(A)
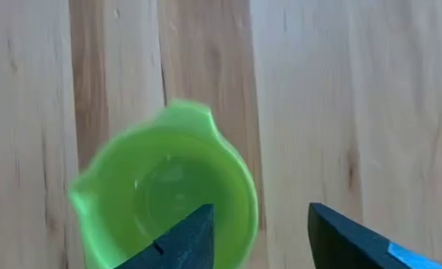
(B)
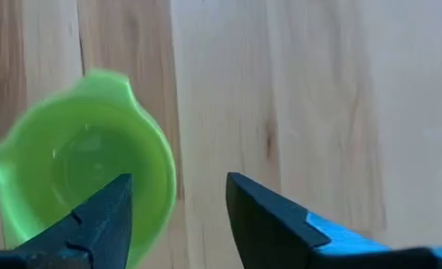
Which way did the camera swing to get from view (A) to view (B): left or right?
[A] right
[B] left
[A]

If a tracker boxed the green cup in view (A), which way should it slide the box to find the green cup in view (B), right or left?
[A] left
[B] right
[A]

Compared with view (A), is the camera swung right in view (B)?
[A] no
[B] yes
[B]

